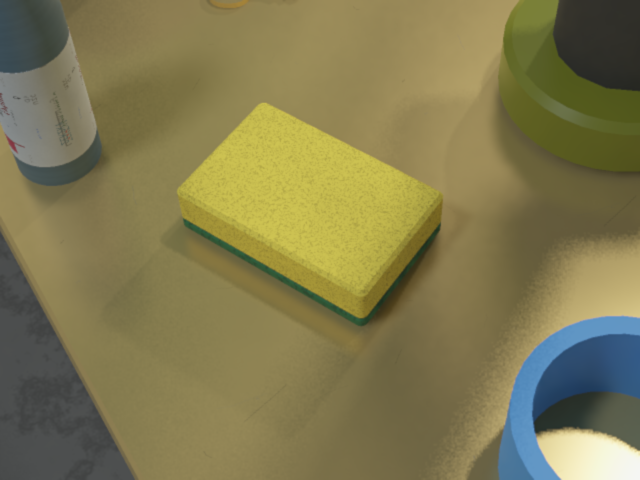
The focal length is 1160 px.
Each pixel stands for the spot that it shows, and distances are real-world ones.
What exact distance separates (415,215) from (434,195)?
0.014m

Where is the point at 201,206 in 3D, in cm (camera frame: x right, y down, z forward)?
(-5.4, -1.5, 53.1)

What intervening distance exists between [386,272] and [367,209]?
0.033 metres

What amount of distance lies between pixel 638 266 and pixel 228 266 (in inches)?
7.50

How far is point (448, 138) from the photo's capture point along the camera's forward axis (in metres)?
0.584

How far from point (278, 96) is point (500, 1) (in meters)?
0.139

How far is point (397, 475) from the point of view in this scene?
0.479 m

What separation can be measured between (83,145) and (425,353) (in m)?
0.195

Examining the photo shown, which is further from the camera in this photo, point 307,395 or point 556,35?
point 556,35

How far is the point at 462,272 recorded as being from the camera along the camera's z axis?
21.11 inches

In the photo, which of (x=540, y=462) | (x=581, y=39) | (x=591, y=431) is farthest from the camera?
(x=581, y=39)

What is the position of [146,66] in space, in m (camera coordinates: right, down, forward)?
(-0.093, -0.093, 0.620)

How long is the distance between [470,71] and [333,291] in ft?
0.547

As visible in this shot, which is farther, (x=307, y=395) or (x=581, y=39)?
(x=581, y=39)

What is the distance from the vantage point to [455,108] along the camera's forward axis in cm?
59.5

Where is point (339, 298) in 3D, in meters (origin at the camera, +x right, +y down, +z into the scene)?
(0.009, 0.026, 0.512)

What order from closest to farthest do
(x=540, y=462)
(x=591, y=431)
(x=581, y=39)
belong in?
(x=540, y=462)
(x=591, y=431)
(x=581, y=39)

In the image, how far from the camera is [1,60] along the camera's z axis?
50.3cm

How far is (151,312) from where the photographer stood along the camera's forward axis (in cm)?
52.9

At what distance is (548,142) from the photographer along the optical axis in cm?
56.7

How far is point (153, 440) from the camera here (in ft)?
1.613

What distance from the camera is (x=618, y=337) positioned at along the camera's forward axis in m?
0.461

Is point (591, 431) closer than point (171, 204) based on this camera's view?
Yes
